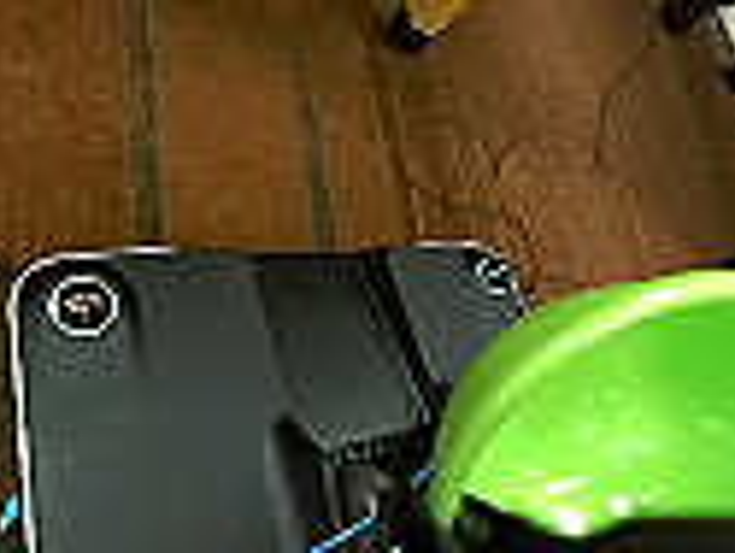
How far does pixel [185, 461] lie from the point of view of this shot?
46 cm

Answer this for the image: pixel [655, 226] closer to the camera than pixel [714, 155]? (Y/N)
Y

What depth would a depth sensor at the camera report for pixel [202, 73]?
95 cm

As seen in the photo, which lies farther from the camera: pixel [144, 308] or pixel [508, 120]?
pixel [508, 120]

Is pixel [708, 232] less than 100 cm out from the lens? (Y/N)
N

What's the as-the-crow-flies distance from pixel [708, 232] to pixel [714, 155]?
57 cm

